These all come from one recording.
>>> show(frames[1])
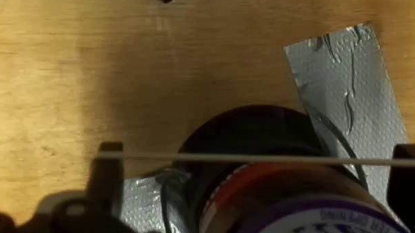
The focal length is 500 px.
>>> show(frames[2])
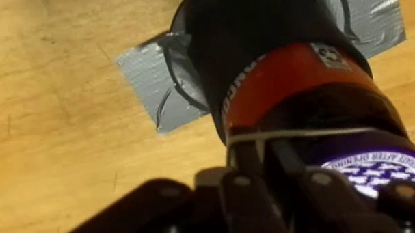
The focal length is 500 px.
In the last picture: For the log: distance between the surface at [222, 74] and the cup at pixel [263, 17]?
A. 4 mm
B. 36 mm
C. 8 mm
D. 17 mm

B

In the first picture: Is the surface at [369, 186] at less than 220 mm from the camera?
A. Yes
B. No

B

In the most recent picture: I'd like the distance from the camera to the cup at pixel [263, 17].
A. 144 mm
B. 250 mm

B

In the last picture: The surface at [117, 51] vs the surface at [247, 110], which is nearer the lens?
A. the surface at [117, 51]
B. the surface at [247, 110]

B

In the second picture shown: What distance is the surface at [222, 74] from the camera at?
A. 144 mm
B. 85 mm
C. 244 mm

C

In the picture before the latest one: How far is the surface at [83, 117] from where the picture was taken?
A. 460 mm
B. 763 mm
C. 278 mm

C

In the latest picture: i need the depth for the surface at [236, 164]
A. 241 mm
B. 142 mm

B

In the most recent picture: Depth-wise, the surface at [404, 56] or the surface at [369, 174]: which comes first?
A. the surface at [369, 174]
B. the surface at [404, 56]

A

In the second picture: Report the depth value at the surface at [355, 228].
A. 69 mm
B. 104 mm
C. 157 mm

B

